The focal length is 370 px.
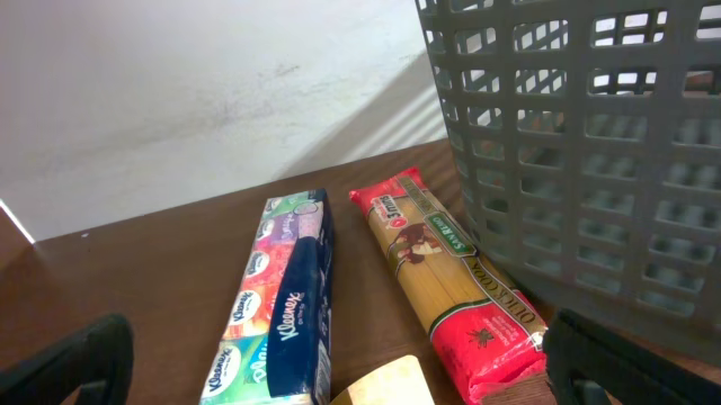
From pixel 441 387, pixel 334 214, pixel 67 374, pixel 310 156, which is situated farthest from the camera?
pixel 310 156

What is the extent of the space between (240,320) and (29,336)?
1.057ft

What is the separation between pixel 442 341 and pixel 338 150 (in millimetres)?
422

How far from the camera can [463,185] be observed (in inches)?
10.69

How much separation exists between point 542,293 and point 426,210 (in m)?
0.145

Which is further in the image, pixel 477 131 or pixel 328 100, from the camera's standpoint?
pixel 328 100

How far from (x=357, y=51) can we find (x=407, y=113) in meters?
0.127

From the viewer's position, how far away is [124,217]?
641 millimetres

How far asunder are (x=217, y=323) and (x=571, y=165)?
1.109 ft

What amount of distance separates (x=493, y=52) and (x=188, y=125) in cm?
52.0

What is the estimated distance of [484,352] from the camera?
23.9 cm

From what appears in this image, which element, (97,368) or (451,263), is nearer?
(97,368)

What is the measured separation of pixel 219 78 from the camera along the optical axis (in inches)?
21.74

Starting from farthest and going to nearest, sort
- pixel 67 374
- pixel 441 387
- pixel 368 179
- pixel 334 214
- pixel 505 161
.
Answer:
pixel 368 179 > pixel 334 214 > pixel 441 387 > pixel 505 161 > pixel 67 374

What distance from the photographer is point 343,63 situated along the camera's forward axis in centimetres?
56.1

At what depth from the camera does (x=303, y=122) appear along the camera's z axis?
59.6 cm

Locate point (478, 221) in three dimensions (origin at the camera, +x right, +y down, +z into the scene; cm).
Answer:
(9.1, 1.3, 28.4)

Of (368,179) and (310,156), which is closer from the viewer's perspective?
(368,179)

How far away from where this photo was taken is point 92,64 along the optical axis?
52.6cm

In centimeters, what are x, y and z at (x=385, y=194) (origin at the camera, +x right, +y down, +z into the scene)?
(3.0, -1.2, 44.5)

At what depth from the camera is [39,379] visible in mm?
64

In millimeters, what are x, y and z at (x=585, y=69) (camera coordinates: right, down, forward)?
(103, -62, 167)

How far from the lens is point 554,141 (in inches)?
7.82
